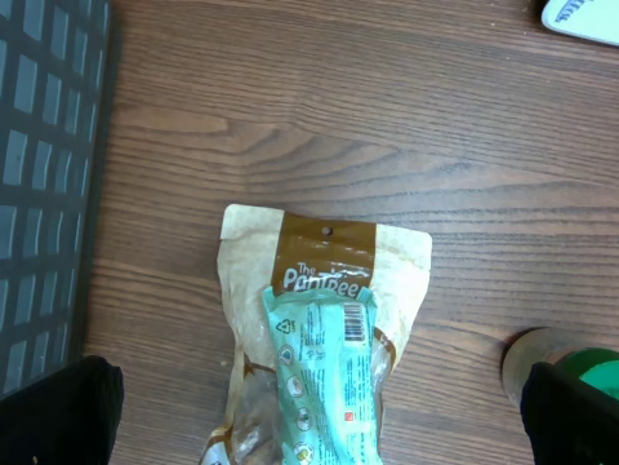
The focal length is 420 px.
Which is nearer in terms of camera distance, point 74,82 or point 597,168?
point 74,82

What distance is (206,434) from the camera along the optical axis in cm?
31.6

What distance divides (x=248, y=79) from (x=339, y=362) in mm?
216

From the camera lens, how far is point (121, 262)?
32.0 cm

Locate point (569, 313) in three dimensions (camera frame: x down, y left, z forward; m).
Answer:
(0.060, -0.194, 0.307)

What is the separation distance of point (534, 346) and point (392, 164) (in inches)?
6.28

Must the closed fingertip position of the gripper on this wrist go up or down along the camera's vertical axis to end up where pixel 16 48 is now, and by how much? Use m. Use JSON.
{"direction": "up", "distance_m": 0.118}

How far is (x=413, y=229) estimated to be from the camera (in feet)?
1.025

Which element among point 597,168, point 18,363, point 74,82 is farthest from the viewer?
point 597,168

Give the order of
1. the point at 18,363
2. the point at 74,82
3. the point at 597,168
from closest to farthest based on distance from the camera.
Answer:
1. the point at 18,363
2. the point at 74,82
3. the point at 597,168

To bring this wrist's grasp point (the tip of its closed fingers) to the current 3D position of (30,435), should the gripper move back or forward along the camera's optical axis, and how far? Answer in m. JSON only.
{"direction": "back", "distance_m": 0.025}

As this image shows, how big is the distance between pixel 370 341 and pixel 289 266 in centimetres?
7.3

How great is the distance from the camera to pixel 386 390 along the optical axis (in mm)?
312

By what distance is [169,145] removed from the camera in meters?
0.321

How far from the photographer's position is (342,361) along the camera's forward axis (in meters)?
0.265

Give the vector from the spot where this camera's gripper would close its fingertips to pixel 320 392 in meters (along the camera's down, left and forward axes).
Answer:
(0.066, -0.006, 0.166)

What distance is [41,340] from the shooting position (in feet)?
0.800

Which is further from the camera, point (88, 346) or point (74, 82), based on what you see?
point (88, 346)

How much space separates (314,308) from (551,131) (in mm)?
222

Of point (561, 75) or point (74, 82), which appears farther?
point (561, 75)

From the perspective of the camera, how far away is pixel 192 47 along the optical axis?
32.2 centimetres

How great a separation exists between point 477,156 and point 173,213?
233 mm

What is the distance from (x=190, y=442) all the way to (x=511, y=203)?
0.301m

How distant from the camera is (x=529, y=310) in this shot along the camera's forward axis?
0.308 m

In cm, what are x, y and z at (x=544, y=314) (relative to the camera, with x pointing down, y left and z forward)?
(6.1, -17.6, 30.8)

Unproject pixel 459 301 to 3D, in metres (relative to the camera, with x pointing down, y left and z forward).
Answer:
(0.052, -0.112, 0.311)

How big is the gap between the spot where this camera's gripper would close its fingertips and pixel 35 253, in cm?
20.0
